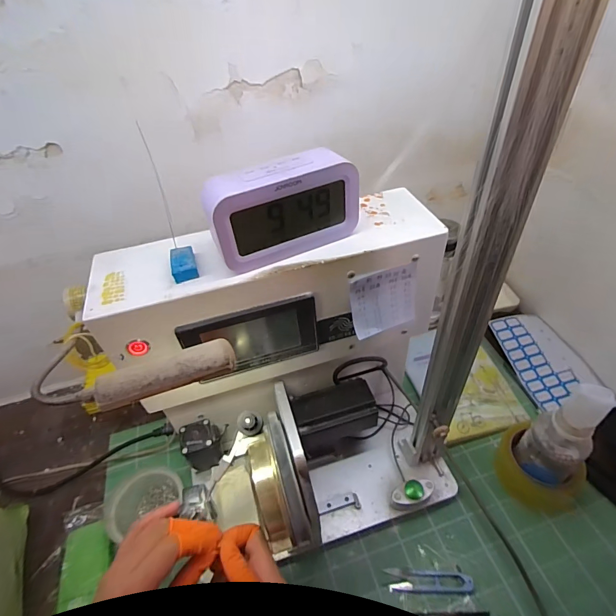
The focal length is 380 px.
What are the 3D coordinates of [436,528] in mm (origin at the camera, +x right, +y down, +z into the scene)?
(166, 285, 491)

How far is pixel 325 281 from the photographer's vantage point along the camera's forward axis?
0.374 metres

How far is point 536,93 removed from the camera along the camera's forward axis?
20.8cm

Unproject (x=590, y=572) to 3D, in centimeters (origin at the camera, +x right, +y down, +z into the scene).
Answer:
(33.6, 31.5, 45.1)

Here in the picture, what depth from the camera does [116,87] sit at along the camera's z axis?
0.442 meters

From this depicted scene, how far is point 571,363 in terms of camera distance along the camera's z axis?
0.637 m

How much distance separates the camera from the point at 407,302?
0.421 m

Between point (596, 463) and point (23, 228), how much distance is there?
2.777 feet

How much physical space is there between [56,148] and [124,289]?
260 mm

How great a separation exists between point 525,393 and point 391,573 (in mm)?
348

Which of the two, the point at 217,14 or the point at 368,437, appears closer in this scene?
the point at 217,14

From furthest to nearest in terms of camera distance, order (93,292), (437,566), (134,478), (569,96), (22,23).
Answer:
1. (134,478)
2. (437,566)
3. (22,23)
4. (93,292)
5. (569,96)

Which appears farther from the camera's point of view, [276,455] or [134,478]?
[134,478]

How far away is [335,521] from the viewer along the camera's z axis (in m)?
0.487

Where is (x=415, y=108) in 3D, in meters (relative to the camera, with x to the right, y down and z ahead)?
(0.151, -0.281, 0.533)

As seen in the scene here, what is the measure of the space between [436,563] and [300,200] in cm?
46.1

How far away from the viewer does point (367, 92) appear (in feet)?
1.716

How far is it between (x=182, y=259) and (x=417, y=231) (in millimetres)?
229

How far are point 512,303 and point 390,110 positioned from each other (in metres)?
0.449

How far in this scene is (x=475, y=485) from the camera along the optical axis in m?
0.521

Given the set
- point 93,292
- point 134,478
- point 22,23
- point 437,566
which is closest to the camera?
point 93,292

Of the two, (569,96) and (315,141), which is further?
(315,141)

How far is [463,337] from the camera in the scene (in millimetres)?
349
